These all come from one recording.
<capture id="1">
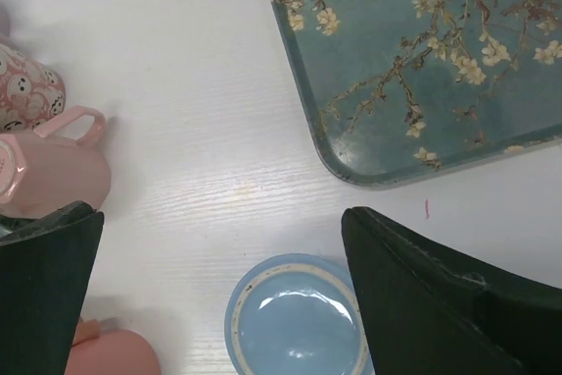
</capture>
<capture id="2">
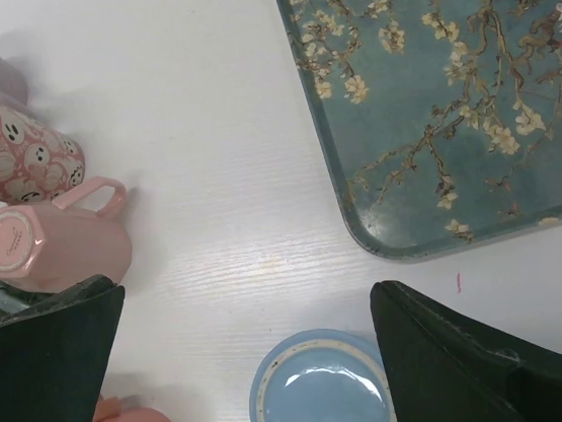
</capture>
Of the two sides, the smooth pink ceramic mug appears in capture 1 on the left.
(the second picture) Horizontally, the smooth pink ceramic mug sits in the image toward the left.
